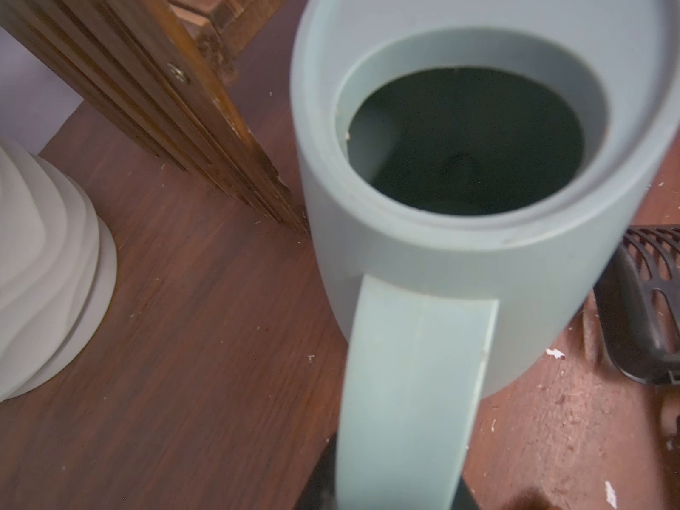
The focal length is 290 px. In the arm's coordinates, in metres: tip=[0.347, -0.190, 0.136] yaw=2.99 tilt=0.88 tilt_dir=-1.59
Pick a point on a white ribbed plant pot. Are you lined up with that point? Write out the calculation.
White ribbed plant pot: pixel (44, 241)
Spot straight below the gripper: (408, 421)
Gap right in the image ≈ -0.225 m
Gap up in the image ≈ 0.100 m
Image right, in the arm's axes = (cos(yaw), sin(yaw)) = (cos(2.99), sin(2.99)) = (-0.989, 0.151)
Image up, in the arm's axes = (-sin(yaw), cos(yaw)) = (-0.151, -0.989)
Move = gap right × image right + gap up × image up = -0.225 × (-0.989, 0.151) + 0.100 × (-0.151, -0.989) = (0.207, -0.133) m
Target = tip + move = (0.347, -0.190) + (0.207, -0.133) = (0.554, -0.323) m
Length of the move = √(0.207² + (-0.133)²) = 0.246 m
Lined up (within 0.02 m)? 0.246 ≥ 0.02, so no
